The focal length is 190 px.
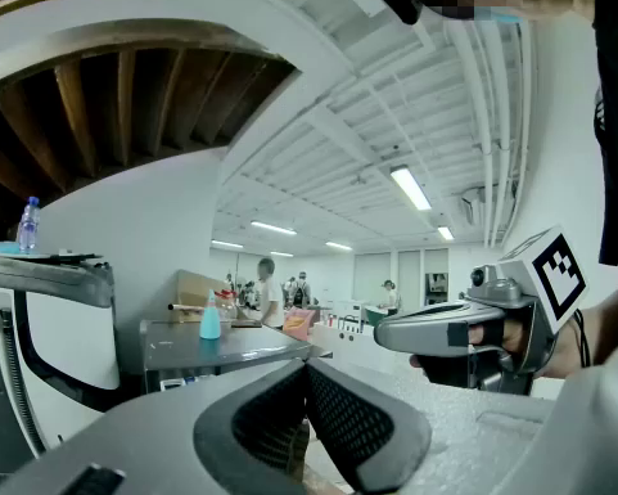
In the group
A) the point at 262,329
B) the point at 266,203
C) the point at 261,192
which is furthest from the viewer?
the point at 266,203

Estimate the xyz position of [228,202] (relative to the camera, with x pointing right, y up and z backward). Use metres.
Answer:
(-1.627, 0.922, -3.718)

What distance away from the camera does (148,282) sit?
141.6 cm

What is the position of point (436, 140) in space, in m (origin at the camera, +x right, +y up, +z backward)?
(1.340, 1.149, -1.724)

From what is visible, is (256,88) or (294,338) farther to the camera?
(256,88)

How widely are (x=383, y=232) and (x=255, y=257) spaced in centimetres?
375.5

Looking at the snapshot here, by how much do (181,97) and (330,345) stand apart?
383.0cm

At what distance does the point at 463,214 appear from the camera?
3.216m

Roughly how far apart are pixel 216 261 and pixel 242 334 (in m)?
5.234

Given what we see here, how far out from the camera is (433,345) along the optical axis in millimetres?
117

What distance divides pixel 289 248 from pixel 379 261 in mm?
2544

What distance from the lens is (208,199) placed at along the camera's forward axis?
75.97 inches

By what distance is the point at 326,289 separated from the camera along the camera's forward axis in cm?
535.1

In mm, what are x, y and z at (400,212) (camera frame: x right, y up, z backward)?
(1744, 679, -3515)

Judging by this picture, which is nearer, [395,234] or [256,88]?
[256,88]

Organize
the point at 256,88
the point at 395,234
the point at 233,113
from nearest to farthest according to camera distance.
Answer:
the point at 256,88
the point at 233,113
the point at 395,234

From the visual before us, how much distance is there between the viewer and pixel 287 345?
0.722 meters

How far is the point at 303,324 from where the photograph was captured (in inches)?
135.94

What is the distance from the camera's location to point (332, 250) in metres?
5.283

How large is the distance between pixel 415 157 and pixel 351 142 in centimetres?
81.6

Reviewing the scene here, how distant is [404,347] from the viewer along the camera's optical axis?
127 mm

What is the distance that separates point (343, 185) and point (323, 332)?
8.532 ft

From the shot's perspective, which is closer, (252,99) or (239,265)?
(252,99)
